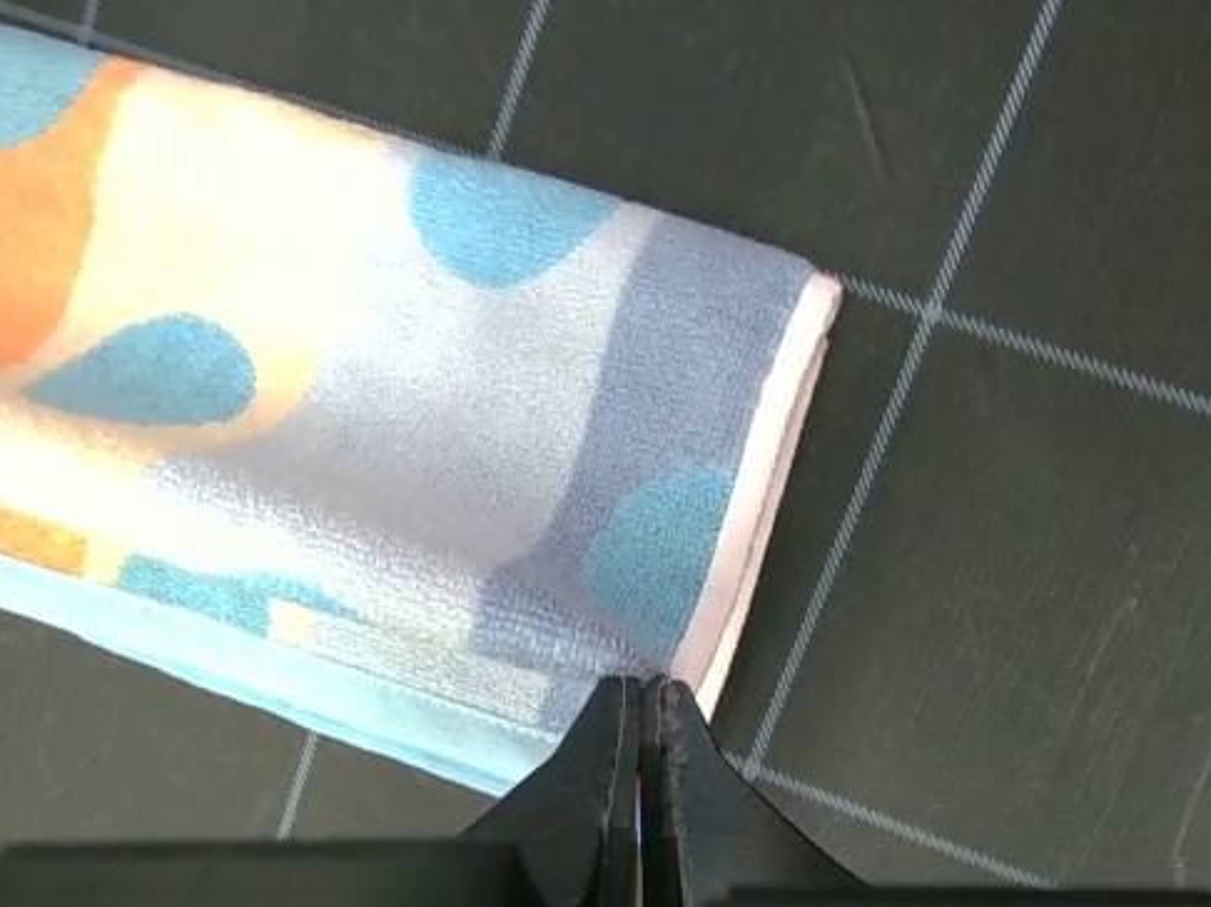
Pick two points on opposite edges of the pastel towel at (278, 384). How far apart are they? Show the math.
True span ≈ 13.6 cm
Edges: (193, 677), (354, 125)
Apparent span = √((354 - 193)² + (677 - 125)²) = 575 px
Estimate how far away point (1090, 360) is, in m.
0.20
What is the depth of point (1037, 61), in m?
0.20
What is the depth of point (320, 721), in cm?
23.8
